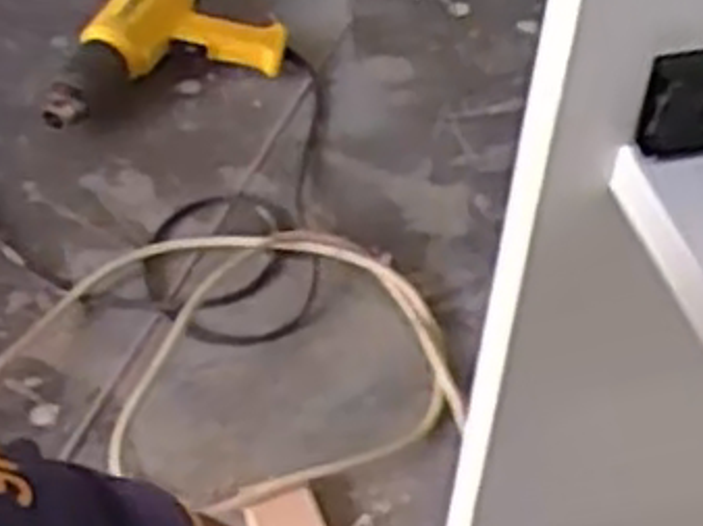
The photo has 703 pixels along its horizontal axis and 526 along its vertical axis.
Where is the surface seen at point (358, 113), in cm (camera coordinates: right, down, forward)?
(0.7, -15.4, 141.4)

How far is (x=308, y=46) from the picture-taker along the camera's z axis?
144.4 cm

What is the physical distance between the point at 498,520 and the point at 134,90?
86.7 cm

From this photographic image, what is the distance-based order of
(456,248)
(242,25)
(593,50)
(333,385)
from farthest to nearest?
(242,25) > (456,248) > (333,385) > (593,50)

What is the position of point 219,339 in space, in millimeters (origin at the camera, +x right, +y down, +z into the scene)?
(-114, 66, 1187)

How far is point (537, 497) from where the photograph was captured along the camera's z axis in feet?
1.92

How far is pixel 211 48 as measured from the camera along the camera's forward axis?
4.626 ft

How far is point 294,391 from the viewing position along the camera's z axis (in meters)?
1.15

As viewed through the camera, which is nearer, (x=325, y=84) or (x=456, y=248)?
(x=456, y=248)

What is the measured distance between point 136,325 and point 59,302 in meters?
0.07

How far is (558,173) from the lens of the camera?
1.479 feet

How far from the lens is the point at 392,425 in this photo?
3.668 feet

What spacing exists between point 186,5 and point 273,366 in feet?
1.46

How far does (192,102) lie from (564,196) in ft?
3.12

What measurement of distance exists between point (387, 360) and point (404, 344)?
24 millimetres

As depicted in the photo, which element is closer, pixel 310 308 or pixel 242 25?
pixel 310 308

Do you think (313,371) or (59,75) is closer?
(313,371)

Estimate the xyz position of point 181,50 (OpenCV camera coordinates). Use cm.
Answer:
(-17.4, -21.8, 140.3)

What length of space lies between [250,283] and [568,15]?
2.690 feet

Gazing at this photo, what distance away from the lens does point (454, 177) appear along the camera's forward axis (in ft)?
4.33

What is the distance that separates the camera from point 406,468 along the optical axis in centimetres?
108.2

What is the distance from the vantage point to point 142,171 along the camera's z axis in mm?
1317

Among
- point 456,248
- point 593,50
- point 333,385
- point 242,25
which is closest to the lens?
point 593,50
